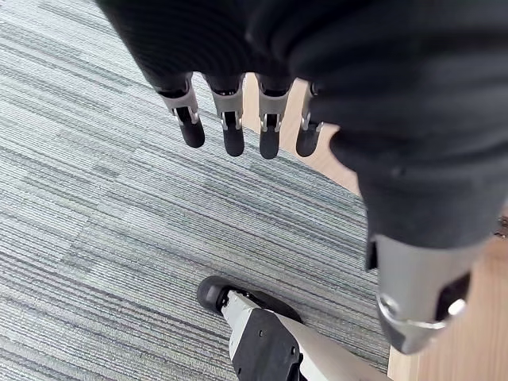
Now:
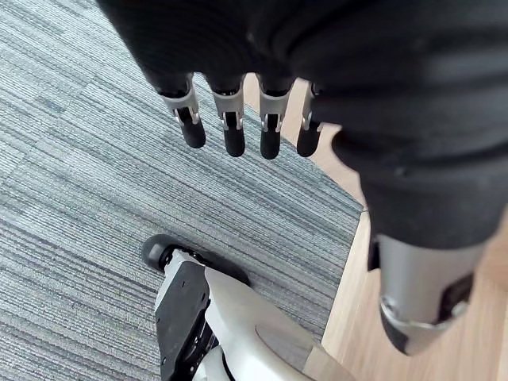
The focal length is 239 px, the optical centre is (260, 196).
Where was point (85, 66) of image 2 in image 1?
[132, 134]
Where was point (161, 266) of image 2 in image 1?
[218, 308]
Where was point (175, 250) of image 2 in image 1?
[230, 292]
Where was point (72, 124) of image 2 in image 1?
[126, 185]
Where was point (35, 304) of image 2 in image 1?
[106, 358]
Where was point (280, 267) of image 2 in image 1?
[331, 296]
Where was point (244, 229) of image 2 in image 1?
[289, 262]
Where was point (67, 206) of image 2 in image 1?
[128, 260]
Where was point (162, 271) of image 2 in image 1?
[219, 313]
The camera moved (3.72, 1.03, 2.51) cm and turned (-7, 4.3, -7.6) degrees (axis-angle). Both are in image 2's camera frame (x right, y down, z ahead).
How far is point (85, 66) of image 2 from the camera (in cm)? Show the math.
Match in image 1: (132, 134)
Lens distortion: small
Corrected for the turn = (132, 134) rotated by (7, -4.3, 7.6) degrees = (114, 79)
Shift in x = 114 - 85 = 29 px
Pixels from centre = 114 - 260 = -146 px
Depth = (focal length * move right - pixels from centre * move ahead) / shift = (239 * 3.72 - (-146) * 2.51) / 29 = (889.08 - (-366.46)) / 29 = 1255.54 / 29 = 43.3 cm
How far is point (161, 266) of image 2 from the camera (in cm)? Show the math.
Match in image 1: (218, 308)
Lens distortion: small
Corrected for the turn = (218, 308) rotated by (7, -4.3, 7.6) degrees = (189, 268)
Shift in x = 189 - 161 = 28 px
Pixels from centre = 189 - 260 = -71 px
Depth = (focal length * move right - pixels from centre * move ahead) / shift = (239 * 3.72 - (-71) * 2.51) / 28 = (889.08 - (-178.21)) / 28 = 1067.29 / 28 = 38.1 cm
